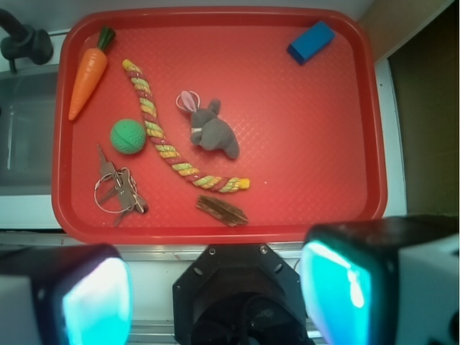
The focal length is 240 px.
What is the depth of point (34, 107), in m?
0.312
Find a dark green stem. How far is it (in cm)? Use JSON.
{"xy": [106, 39], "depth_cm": 29.6}
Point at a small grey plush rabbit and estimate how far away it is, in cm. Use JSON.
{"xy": [209, 128], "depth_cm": 26.4}
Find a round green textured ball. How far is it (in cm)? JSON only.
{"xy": [127, 136], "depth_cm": 26.5}
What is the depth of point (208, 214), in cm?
29.1
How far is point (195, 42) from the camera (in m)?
0.309
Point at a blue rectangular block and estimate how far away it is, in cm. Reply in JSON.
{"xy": [310, 42], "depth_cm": 30.3}
